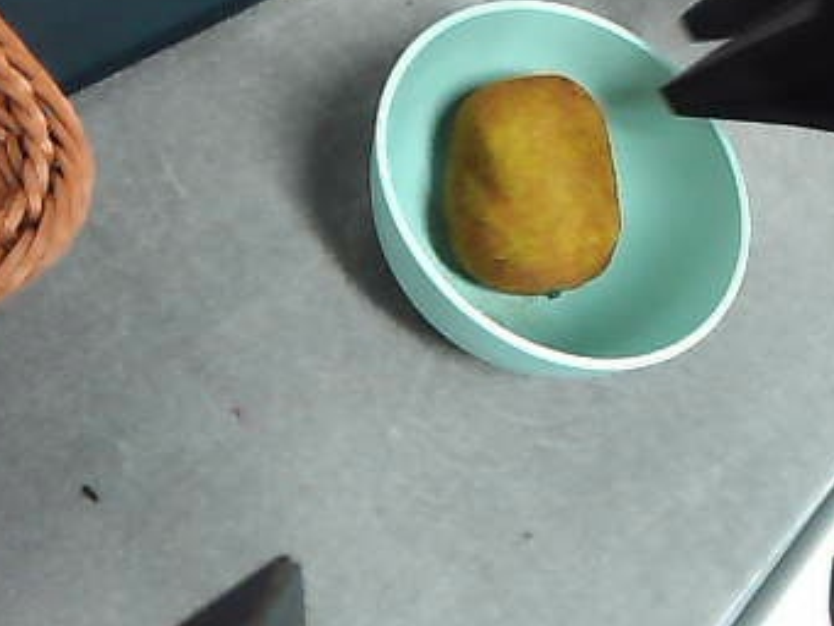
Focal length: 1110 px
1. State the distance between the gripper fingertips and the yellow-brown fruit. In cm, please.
21.6 centimetres.
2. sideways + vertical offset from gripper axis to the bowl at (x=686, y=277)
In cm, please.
3.6 centimetres to the right, then 4.1 centimetres down.
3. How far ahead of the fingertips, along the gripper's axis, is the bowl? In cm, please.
23.2 centimetres.
